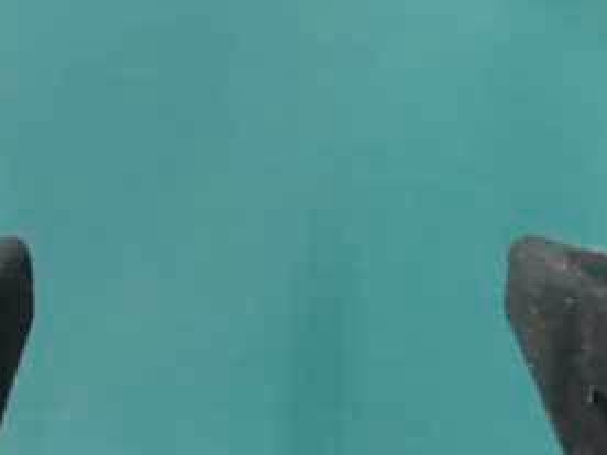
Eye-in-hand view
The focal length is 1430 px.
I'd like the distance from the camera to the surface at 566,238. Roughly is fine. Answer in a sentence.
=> Relative to the camera, the surface at 566,238 sits at a depth of 27 cm.
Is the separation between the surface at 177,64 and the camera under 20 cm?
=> no
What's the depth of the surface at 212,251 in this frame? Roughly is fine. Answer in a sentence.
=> The scene depth at the surface at 212,251 is 25 cm.
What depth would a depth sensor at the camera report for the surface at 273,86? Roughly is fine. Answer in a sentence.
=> The estimated depth of the surface at 273,86 from the camera is 26 cm.
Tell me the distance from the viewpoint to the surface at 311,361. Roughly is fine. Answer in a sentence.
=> Seen from the camera, the surface at 311,361 lies at a depth of 25 cm.
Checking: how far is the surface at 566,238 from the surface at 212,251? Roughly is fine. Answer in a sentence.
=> The distance from the surface at 566,238 to the surface at 212,251 is 7 cm.
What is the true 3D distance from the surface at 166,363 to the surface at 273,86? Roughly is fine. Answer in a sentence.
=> Measured in 3D, the distance from the surface at 166,363 to the surface at 273,86 is 6 cm.
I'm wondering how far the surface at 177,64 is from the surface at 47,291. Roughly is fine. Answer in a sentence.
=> The distance from the surface at 47,291 to the surface at 177,64 is 5 cm.
